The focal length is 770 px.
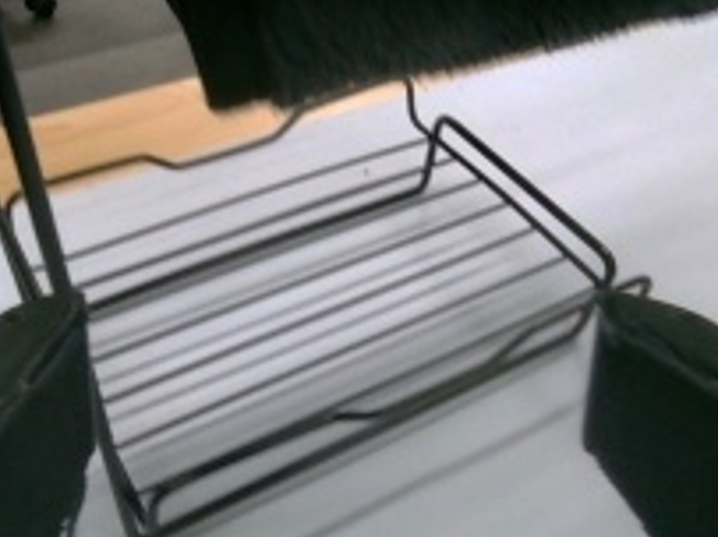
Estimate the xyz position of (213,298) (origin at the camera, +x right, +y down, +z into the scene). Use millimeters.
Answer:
(-62, 13, 318)

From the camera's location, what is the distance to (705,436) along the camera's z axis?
81mm

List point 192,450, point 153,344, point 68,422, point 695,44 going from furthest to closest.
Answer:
point 695,44
point 153,344
point 192,450
point 68,422

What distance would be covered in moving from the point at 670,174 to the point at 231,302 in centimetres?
24.2

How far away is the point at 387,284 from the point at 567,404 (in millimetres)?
88

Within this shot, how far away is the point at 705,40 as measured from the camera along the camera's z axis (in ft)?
1.750

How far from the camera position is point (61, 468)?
0.270 ft

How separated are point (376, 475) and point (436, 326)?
7.7 centimetres

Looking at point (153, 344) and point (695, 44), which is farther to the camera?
point (695, 44)

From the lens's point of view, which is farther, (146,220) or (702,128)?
(702,128)

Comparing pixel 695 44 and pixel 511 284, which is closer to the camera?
pixel 511 284

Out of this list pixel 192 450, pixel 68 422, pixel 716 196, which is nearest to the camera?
pixel 68 422

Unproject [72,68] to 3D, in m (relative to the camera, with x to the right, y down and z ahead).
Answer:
(-0.584, -0.408, 1.510)

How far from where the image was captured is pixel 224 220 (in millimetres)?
354

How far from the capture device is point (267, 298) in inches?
12.67

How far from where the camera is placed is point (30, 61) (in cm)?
150.7

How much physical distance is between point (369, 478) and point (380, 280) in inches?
3.85

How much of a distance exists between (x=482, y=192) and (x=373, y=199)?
2.19 inches

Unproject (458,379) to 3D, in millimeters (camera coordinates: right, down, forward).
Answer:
(37, 43, 304)

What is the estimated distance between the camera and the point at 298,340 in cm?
30.9

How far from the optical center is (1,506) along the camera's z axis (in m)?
0.066

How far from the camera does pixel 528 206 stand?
38.6 cm
